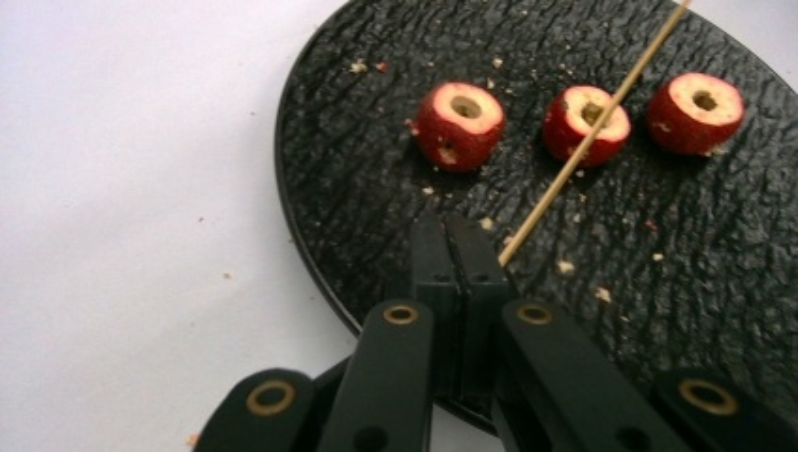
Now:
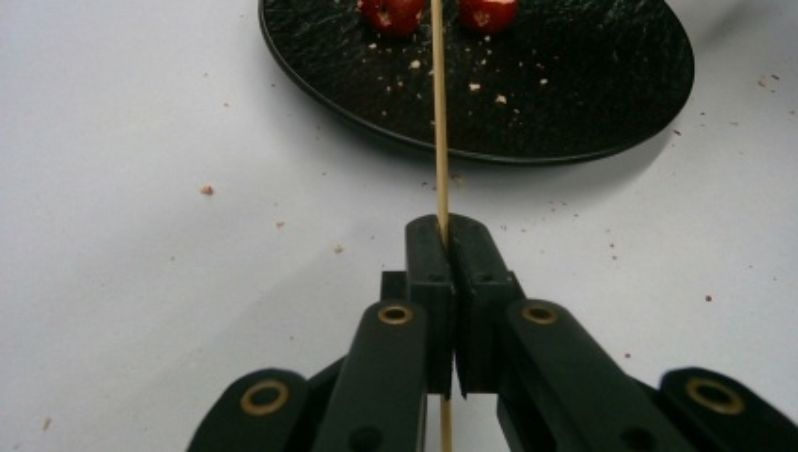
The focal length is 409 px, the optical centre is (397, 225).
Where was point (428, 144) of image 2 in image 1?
hidden
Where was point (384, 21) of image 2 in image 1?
[447, 158]
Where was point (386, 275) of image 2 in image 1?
on the gripper
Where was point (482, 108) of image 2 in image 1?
[577, 311]
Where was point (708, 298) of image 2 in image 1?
out of view
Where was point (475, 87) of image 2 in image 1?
[565, 268]
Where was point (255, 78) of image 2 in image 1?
[266, 223]
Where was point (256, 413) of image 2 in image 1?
on the gripper
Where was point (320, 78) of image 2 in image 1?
[358, 275]
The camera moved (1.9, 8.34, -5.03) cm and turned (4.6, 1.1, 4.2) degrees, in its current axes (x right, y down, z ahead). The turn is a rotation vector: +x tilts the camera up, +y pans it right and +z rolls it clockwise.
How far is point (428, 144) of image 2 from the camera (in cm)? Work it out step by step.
In image 1: hidden, so can't triangulate
Estimated depth ≈ 14.4 cm
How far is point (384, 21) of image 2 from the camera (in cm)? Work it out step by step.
In image 1: (447, 158)
Lens distortion: small
With the camera's turn undone = (447, 158) rotated by (-4.6, -1.1, -4.2) degrees = (435, 188)
Shift in y = 188 − 21 = 167 px
Pixels from centre = 188 − 225 = -37 px
Depth = (focal length × move down − pixels from centre × move ahead) ÷ shift = (409 × 8.34 − (-37) × (-5.03)) ÷ 167 = (3411.06 − 186.11) ÷ 167 = 3224.95 ÷ 167 = 19.3 cm
